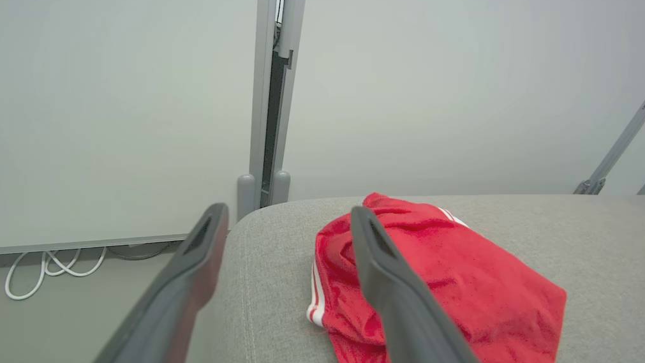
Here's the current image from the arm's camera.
Depth of point (386, 93) from the viewer?
1. 675 mm
2. 475 mm
3. 335 mm
4. 960 mm
-> 1
Depth reading at point (529, 14)?
1. 358 mm
2. 191 mm
3. 102 mm
4. 670 mm
-> 4
between point (548, 340) and point (534, 24) which is further from camera
1. point (548, 340)
2. point (534, 24)
-> 2
Does the gap between the lens and point (632, 149) exceed 700 mm?
1. No
2. Yes
-> 2
